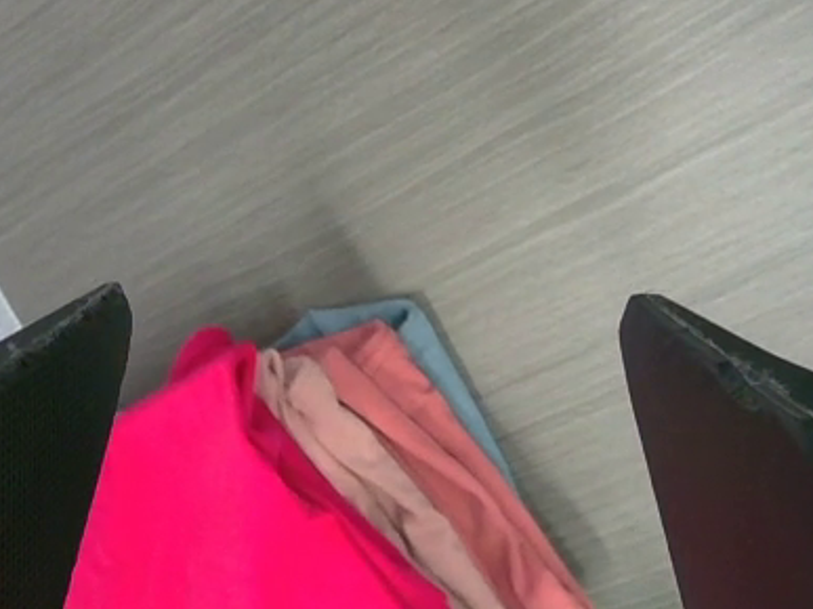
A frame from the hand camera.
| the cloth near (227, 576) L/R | Left |
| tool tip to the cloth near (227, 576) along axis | 23 mm |
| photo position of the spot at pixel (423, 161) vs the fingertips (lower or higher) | Higher |
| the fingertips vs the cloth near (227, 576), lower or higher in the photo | Higher |
